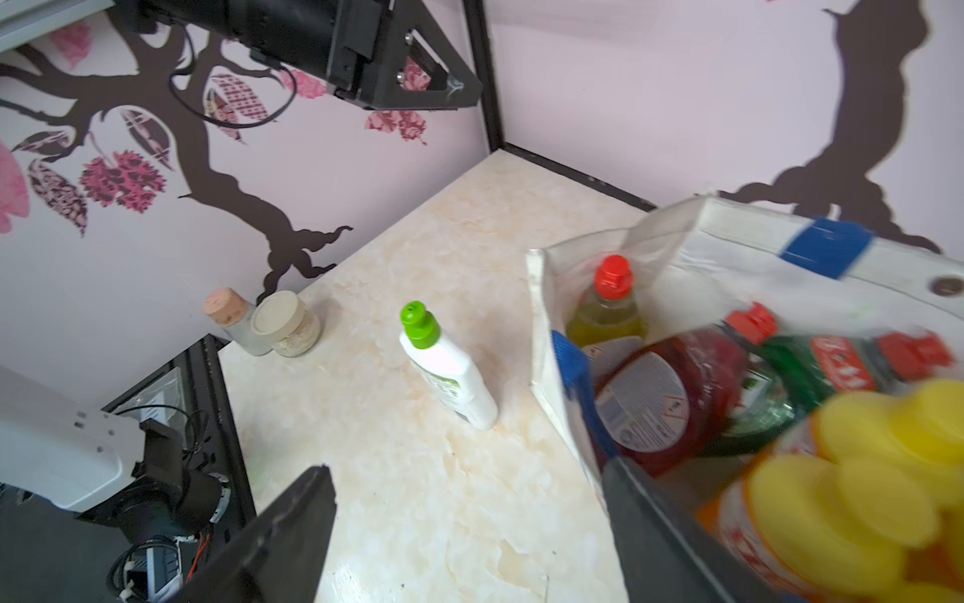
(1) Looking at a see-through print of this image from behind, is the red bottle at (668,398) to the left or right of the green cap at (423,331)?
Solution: left
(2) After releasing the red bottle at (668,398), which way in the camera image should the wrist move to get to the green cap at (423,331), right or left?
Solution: left
